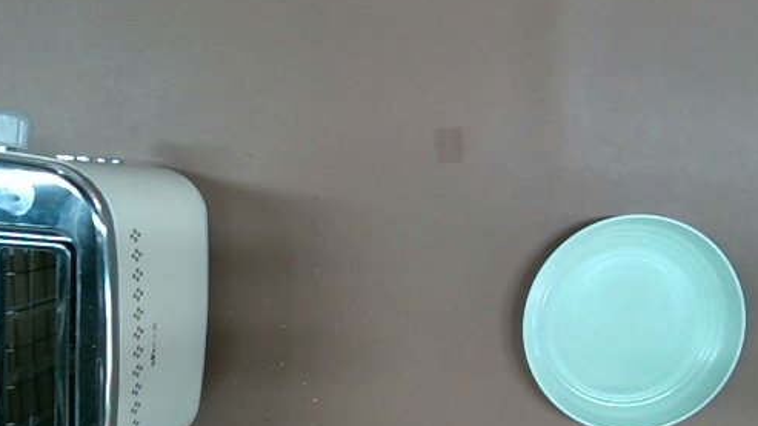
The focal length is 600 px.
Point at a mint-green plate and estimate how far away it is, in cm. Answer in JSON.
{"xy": [634, 311], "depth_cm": 54.1}
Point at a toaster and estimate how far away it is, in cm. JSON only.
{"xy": [71, 260], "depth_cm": 35.6}
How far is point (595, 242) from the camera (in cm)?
52.8
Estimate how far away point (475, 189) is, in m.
0.534
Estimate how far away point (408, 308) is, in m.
0.546
